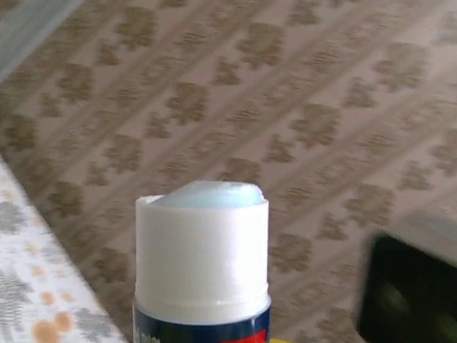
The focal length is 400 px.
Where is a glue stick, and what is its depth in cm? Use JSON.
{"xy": [201, 301], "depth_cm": 6.2}
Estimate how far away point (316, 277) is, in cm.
62.7
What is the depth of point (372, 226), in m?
0.594
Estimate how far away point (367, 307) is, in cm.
13.3
